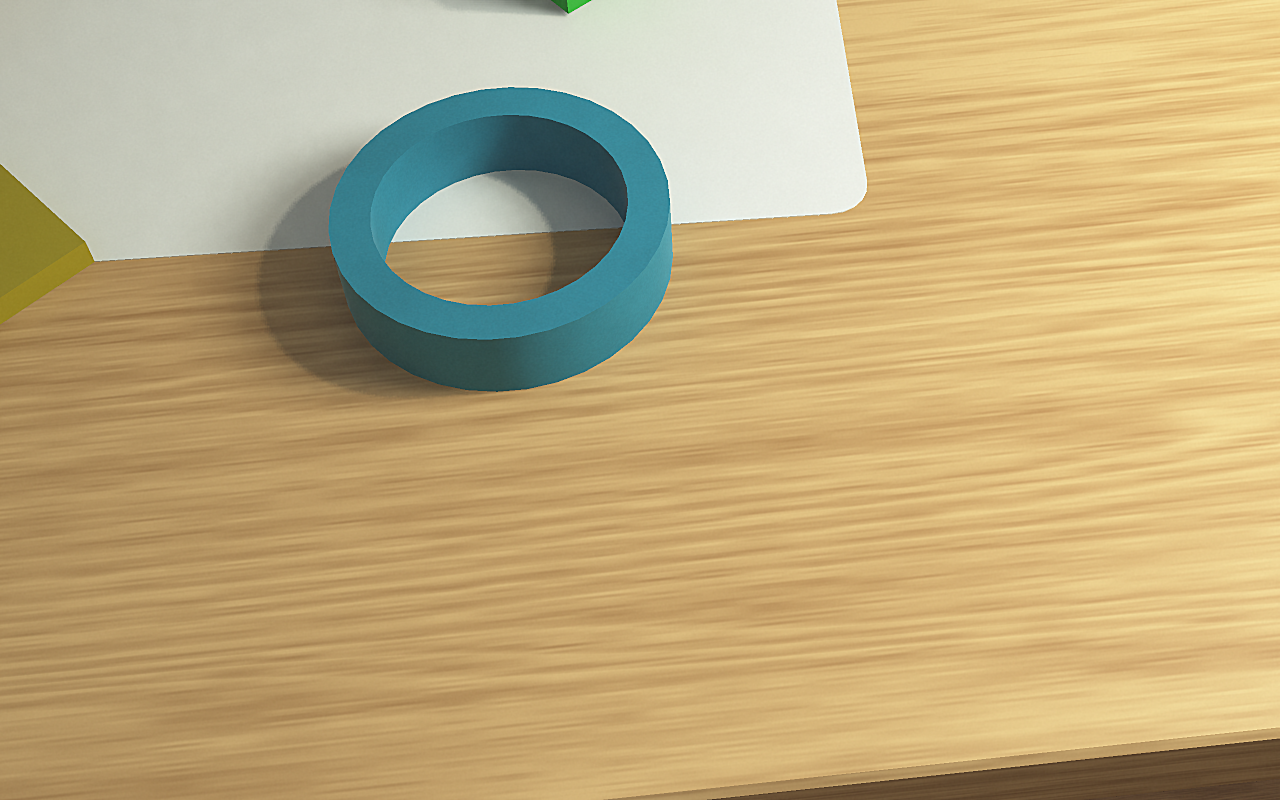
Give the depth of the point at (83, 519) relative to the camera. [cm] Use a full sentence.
The distance between the lens and the point at (83, 519) is 46.2 centimetres.

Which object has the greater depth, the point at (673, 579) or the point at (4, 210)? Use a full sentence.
As for the point at (673, 579) and the point at (4, 210), the farther away is the point at (4, 210).

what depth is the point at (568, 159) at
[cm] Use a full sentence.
The range from the camera to the point at (568, 159) is 52.3 centimetres.

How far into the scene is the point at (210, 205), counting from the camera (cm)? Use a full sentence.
The estimated depth of the point at (210, 205) from the camera is 53.1 centimetres.

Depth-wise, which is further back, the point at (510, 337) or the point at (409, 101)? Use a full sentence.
Of the point at (510, 337) and the point at (409, 101), the one with the larger depth is the point at (409, 101).

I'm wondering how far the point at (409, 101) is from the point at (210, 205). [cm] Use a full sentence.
Measured in 3D, the distance from the point at (210, 205) to the point at (409, 101) is 7.4 centimetres.

